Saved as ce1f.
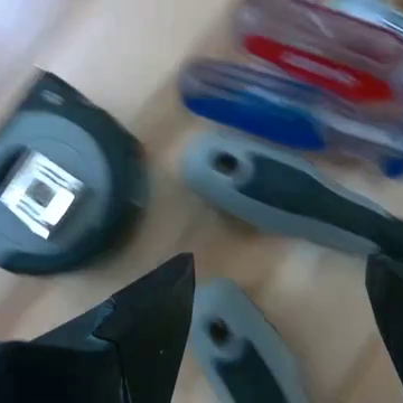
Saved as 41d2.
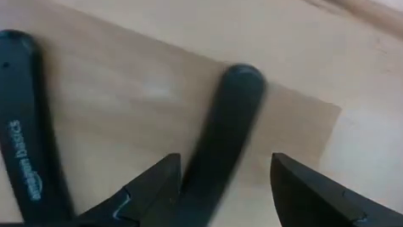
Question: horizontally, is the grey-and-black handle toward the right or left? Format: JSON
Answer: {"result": "left"}

